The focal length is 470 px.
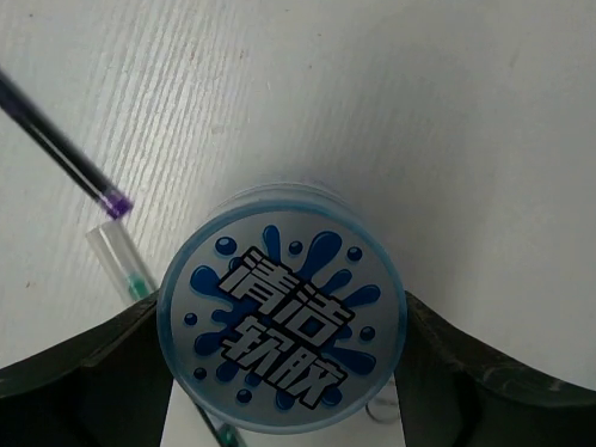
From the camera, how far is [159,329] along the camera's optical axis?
0.117 metres

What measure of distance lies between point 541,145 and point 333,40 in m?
0.115

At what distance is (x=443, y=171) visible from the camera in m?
0.229

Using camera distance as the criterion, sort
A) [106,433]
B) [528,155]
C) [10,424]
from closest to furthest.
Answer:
1. [10,424]
2. [106,433]
3. [528,155]

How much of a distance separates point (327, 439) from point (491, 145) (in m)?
0.172

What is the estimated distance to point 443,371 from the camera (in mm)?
86

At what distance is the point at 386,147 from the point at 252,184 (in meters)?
0.066

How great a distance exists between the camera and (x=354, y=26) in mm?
215

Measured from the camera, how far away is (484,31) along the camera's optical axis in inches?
8.72

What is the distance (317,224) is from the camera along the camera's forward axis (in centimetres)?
11.1

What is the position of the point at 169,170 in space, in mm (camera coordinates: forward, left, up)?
(216, 59, 24)

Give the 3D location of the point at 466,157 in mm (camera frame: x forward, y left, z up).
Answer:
(229, -82, 32)

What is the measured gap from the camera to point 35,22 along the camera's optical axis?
20.2 cm

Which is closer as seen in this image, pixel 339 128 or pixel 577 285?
pixel 339 128

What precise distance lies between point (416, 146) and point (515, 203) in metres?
0.060

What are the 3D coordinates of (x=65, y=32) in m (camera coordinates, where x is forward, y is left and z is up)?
(0.204, 0.099, 0.081)

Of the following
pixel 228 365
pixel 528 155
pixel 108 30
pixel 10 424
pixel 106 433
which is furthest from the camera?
pixel 528 155

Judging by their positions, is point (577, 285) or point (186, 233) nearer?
point (186, 233)

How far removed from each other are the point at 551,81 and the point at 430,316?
172 millimetres

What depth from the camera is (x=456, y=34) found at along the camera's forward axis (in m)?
0.221

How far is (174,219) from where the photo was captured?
21.9 cm

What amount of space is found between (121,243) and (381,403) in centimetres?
15.5
